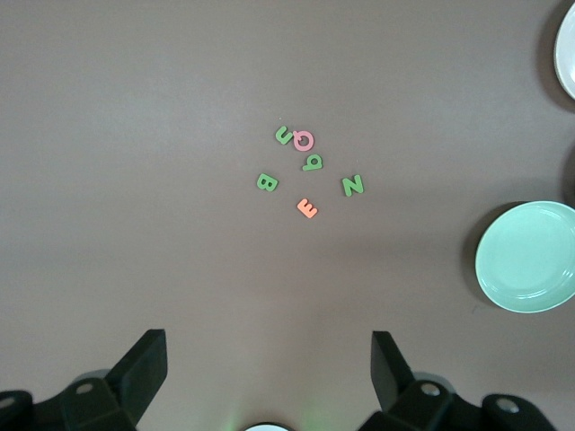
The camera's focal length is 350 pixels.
Q1. What left/right and up/down correction puts the small green letter at (266, 183) dead ahead of the jaws, in centimetres?
A1. Left by 3.1cm, then up by 8.5cm.

Q2. In the approach direction, what's the distance between the fingertips and the small green letter at (266, 183), in centimetres?
A2. 43.5cm.

